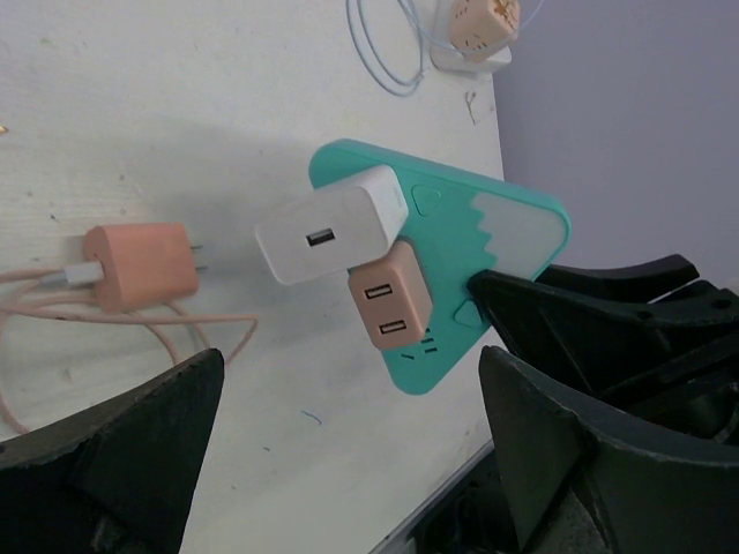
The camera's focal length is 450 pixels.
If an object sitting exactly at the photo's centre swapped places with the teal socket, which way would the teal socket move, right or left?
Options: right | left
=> left
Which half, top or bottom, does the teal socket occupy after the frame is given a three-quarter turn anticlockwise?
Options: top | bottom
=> bottom
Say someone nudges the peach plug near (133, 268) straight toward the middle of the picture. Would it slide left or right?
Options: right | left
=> right
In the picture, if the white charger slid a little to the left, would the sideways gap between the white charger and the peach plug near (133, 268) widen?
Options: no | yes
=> no
